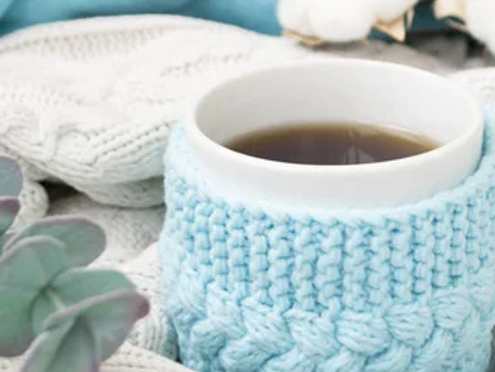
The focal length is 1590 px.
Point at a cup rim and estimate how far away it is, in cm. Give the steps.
Pixel: (333, 167)
Edges: (185, 127), (481, 118)
Span in the image = √((481 − 185)² + (127 − 118)²) = 296 px
Physical span ≈ 8.1 cm
Depth = focal length × physical span ÷ span in the image = 1590 × 8.1 ÷ 296 = 43.5 cm
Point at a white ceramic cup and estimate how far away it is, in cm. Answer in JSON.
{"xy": [341, 105], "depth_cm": 50.3}
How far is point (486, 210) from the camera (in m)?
0.448
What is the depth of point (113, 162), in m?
0.536
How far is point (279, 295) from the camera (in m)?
0.434
